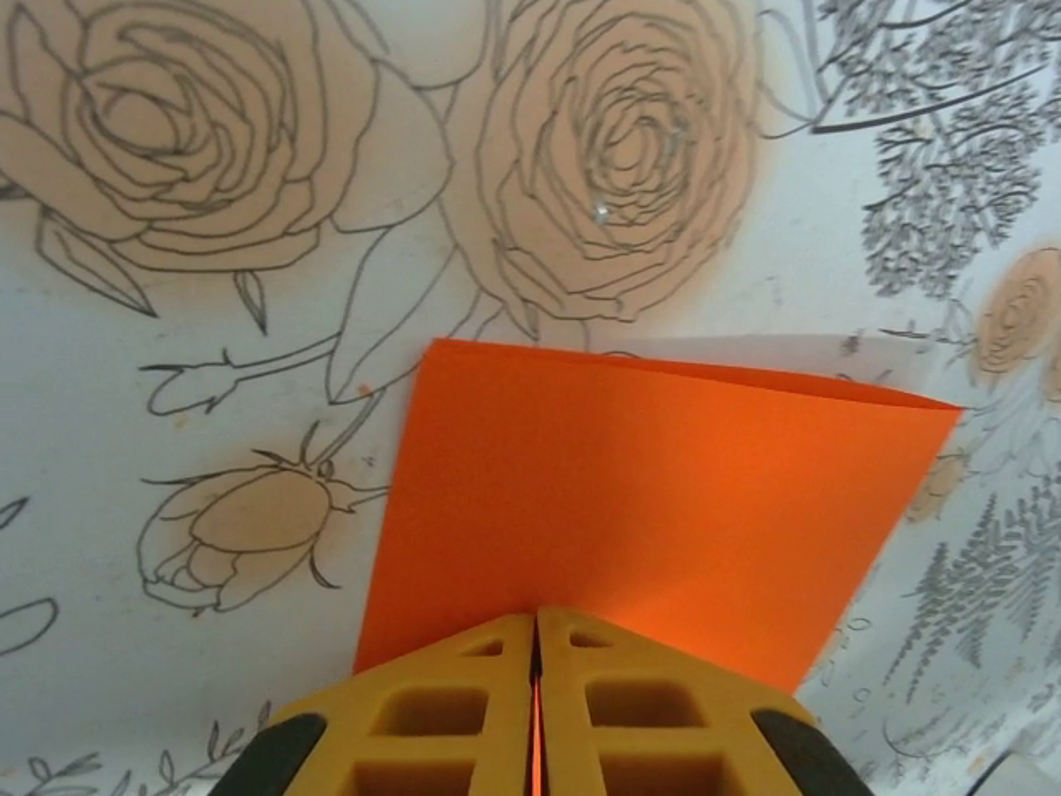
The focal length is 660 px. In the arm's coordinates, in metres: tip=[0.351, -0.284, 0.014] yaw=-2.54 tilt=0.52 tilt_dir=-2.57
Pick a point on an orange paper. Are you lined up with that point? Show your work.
Orange paper: at (705, 506)
Where the gripper would land: (528, 631)
Gap right in the picture ≈ 0.027 m
Gap up in the picture ≈ 0.016 m
Picture right, in the arm's axes = (cos(yaw), sin(yaw)) = (cos(-2.54), sin(-2.54)) = (-0.824, -0.566)
Picture up, in the arm's axes = (-sin(yaw), cos(yaw)) = (0.566, -0.824)
Move = gap right * picture right + gap up * picture up = 0.027 * (-0.824, -0.566) + 0.016 * (0.566, -0.824) = (-0.013, -0.028) m
New position = tip + move = (0.351, -0.284) + (-0.013, -0.028) = (0.338, -0.312) m
Length of the move = sqrt((-0.013)^2 + (-0.028)^2) = 0.031 m
Lined up (within 0.02 m)? 0.031 >= 0.02, so no
